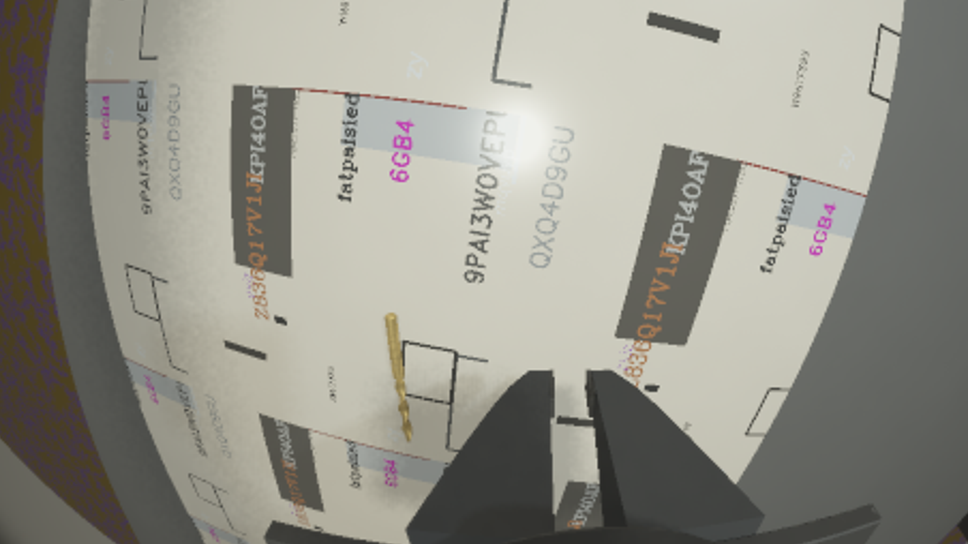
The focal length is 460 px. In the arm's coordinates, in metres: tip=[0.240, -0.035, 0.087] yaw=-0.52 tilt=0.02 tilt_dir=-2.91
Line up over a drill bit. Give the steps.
Drill bit: at (397, 371)
Spot straight below the gripper: (565, 315)
Gap right in the image ≈ -0.074 m
Gap up in the image ≈ -0.028 m
Image right, in the arm's axes = (cos(yaw), sin(yaw)) = (cos(-0.52), sin(-0.52)) = (0.868, -0.497)
Image up, in the arm's axes = (-sin(yaw), cos(yaw)) = (0.497, 0.868)
Move = gap right × image right + gap up × image up = -0.074 × (0.868, -0.497) + (-0.028) × (0.497, 0.868) = (-0.078, 0.012) m
Goal = tip + move = (0.240, -0.035) + (-0.078, 0.012) = (0.162, -0.023) m
Length of the move = √((-0.078)² + 0.012²) = 0.079 m
Lined up before moving (within 0.02 m)? 0.079 ≥ 0.02, so no
